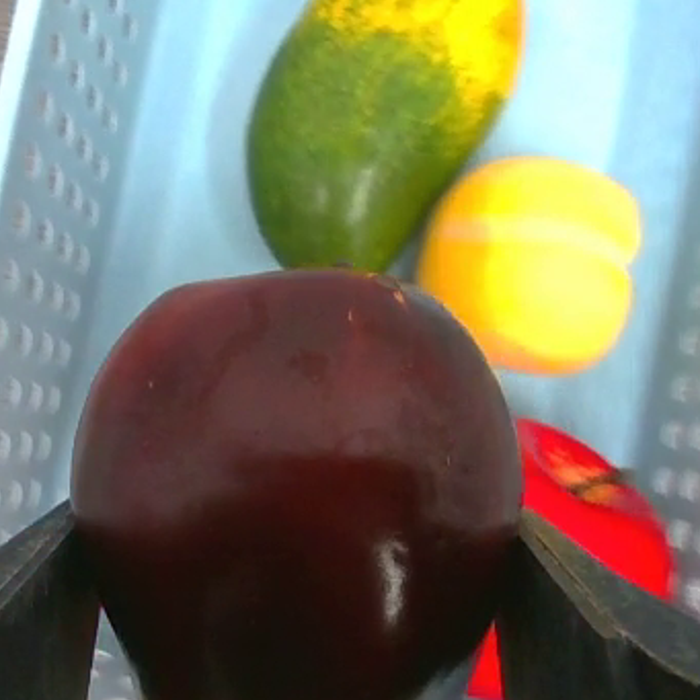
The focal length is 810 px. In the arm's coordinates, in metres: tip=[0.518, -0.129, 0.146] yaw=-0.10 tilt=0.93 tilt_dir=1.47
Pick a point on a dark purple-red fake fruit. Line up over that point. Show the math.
Dark purple-red fake fruit: pixel (296, 473)
Going straight down, the gripper lands at: (292, 522)
Offset right in the picture ~ 0.001 m
Offset up in the picture ~ 0.009 m
Picture right, in the arm's axes = (cos(yaw), sin(yaw)) = (cos(-0.10), sin(-0.10)) = (0.995, -0.100)
Picture up, in the arm's axes = (-sin(yaw), cos(yaw)) = (0.100, 0.995)
Move = offset right * picture right + offset up * picture up = 0.001 * (0.995, -0.100) + 0.009 * (0.100, 0.995) = (0.002, 0.009) m
Target = tip + move = (0.518, -0.129) + (0.002, 0.009) = (0.520, -0.120) m
Distance to move = sqrt(0.002**2 + 0.009**2) = 0.009 m
Lined up before the move (within 0.02 m)? 0.009 < 0.02, so yes
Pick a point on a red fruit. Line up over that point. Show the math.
Red fruit: pixel (575, 489)
Going straight down, the gripper lands at: (292, 522)
Offset right in the picture ~ 0.074 m
Offset up in the picture ~ 0.005 m
Picture right, in the arm's axes = (cos(yaw), sin(yaw)) = (cos(-0.10), sin(-0.10)) = (0.995, -0.100)
Picture up, in the arm's axes = (-sin(yaw), cos(yaw)) = (0.100, 0.995)
Move = offset right * picture right + offset up * picture up = 0.074 * (0.995, -0.100) + 0.005 * (0.100, 0.995) = (0.074, -0.002) m
Target = tip + move = (0.518, -0.129) + (0.074, -0.002) = (0.592, -0.131) m
Distance to move = sqrt(0.074**2 + (-0.002)**2) = 0.074 m
Lined up before the move (within 0.02 m)? 0.074 >= 0.02, so no
